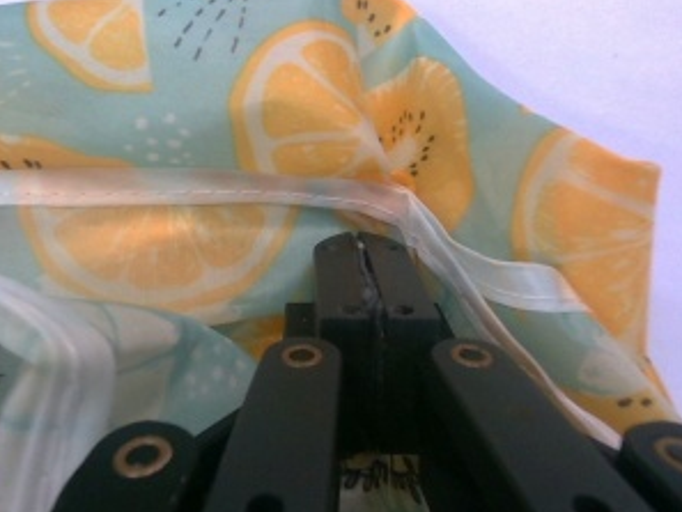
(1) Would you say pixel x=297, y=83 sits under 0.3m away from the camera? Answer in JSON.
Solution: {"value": true}
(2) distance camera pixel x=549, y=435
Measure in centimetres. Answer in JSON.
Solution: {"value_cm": 5.6}
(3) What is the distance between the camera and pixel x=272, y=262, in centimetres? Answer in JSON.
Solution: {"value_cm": 11.4}
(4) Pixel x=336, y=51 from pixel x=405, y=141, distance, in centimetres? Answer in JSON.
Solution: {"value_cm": 2.7}
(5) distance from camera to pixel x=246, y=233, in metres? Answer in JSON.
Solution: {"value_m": 0.116}
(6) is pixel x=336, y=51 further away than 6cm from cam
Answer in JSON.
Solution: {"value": true}
